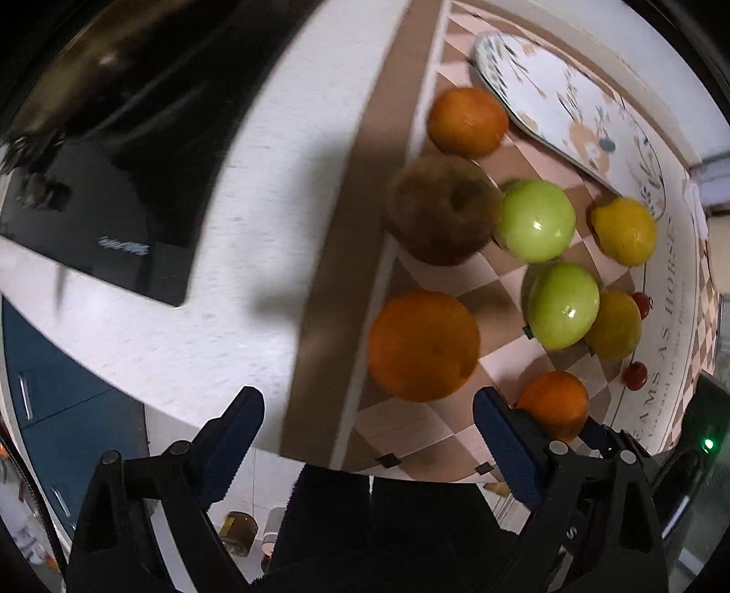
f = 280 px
the large orange at x=424, y=336, width
(a) 6.2 centimeters
(b) 4.0 centimeters
(c) 1.7 centimeters
(d) 2.6 centimeters
Answer: (a) 6.2 centimeters
Compare the patterned plate with the dark brown fruit at x=442, y=205: which one is closer to the camera?
(a) the dark brown fruit
(b) the patterned plate
Answer: (a) the dark brown fruit
